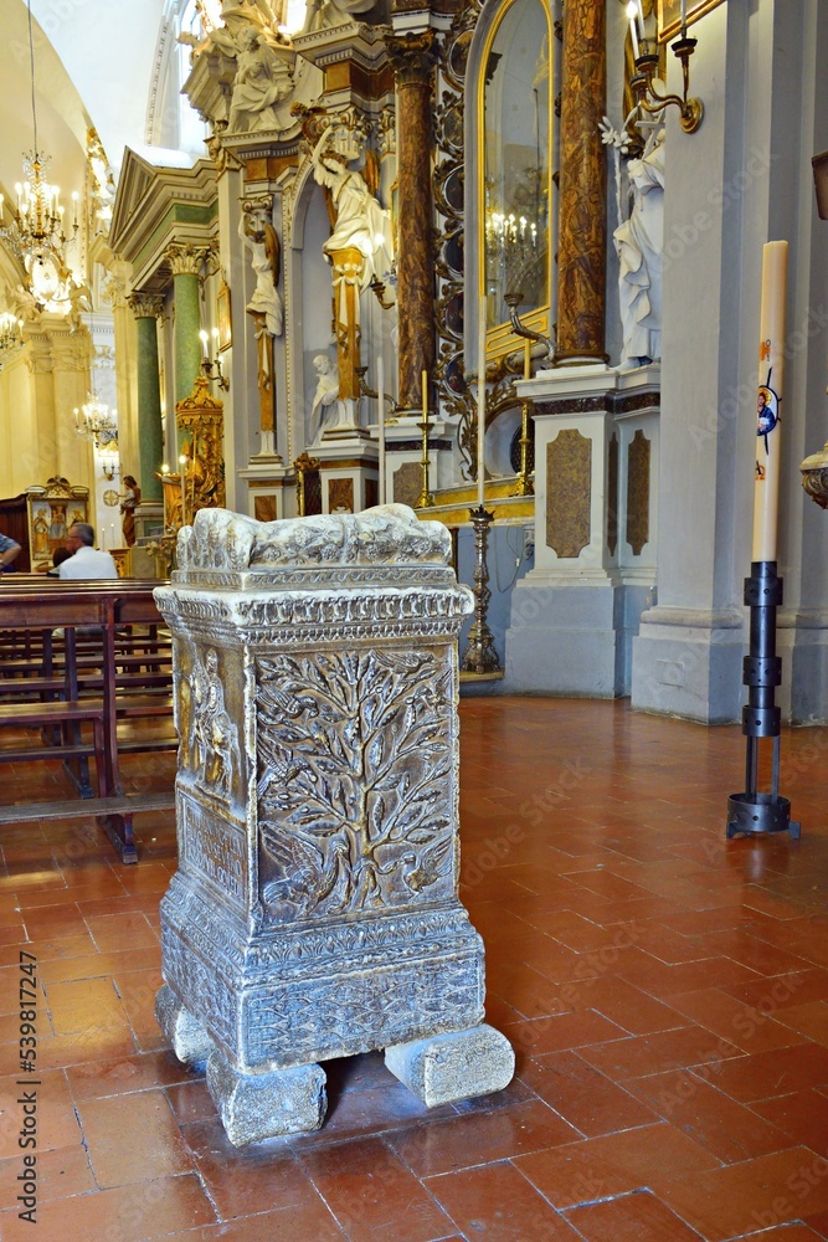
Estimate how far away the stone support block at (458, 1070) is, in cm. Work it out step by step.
Endpoints: (394, 1075), (512, 1047)
Physical size: about 22.6 cm
Size in the image = sqrt((512 - 394)^2 + (1075 - 1047)^2) = 121 px
Focal length: about 1030 px
Distance from the camera = focal length * physical size / size in the image = 1030 * 22.6 / 121 = 192.4 cm
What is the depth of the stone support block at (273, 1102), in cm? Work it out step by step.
Endpoints: (210, 1095), (326, 1095)
Physical size: about 20.1 cm
Size in the image = 326 - 210 = 116 px
Distance from the camera = focal length * physical size / size in the image = 1030 * 20.1 / 116 = 178.5 cm
